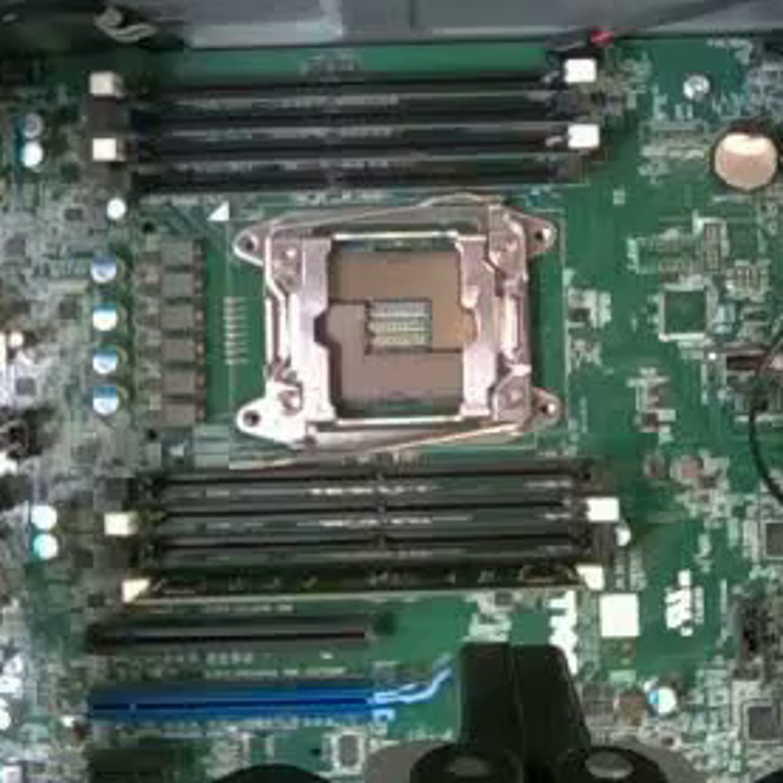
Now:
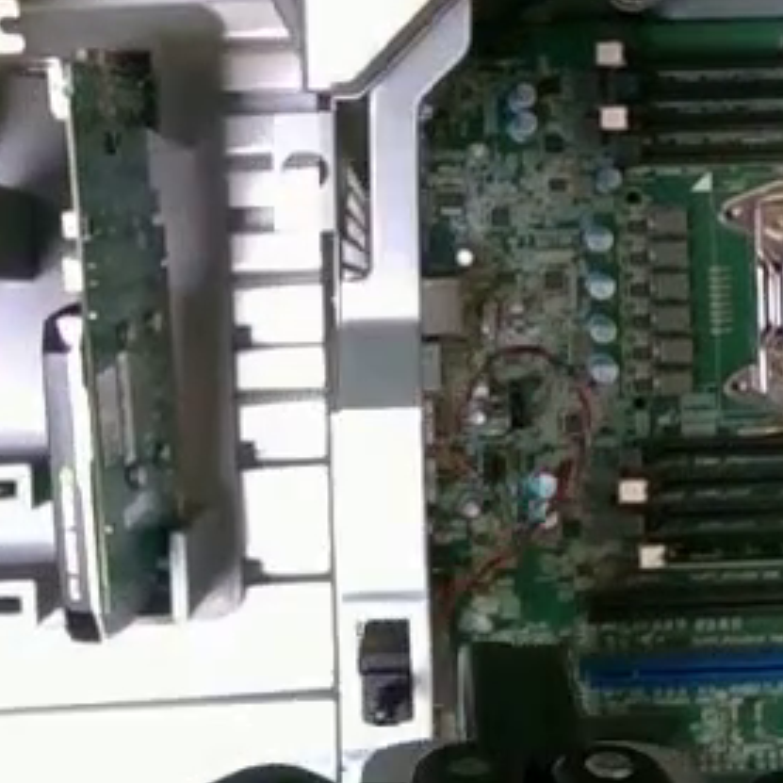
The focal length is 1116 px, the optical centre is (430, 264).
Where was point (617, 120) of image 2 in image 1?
[107, 151]
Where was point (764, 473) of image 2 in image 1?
[275, 505]
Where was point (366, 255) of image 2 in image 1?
out of view
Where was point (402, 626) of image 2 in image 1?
out of view
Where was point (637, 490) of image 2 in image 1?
[122, 523]
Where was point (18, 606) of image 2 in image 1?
out of view
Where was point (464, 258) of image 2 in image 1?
out of view
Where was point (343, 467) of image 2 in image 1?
out of view
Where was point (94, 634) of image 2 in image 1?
out of view
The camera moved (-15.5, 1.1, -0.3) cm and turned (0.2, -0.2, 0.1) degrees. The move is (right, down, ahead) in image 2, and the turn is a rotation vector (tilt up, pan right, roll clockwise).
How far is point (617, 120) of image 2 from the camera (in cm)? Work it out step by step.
Match in image 1: (107, 151)
Lens distortion: small
With the camera's turn undone = (107, 151) rotated by (-0.2, 0.2, -0.1) degrees = (111, 156)
Disparity in x = 111 - 617 = -506 px
Pixels from centre = 111 - 430 = -319 px
Depth = (focal length * move right - pixels from centre * move ahead) / disparity = (1116 * (-15.5) - (-319) * (-0.3)) / (-506) = (-17298 - 95.7) / (-506) = -17393.7 / (-506) = 34.4 cm
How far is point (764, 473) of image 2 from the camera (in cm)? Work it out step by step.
Match in image 1: (275, 505)
Lens distortion: small
With the camera's turn undone = (275, 505) rotated by (-0.2, 0.2, -0.1) degrees = (279, 509)
Disparity in x = 279 - 764 = -485 px
Pixels from centre = 279 - 430 = -151 px
Depth = (focal length * move right - pixels from centre * move ahead) / disparity = (1116 * (-15.5) - (-151) * (-0.3)) / (-485) = (-17298 - 45.3) / (-485) = -17343.3 / (-485) = 35.8 cm
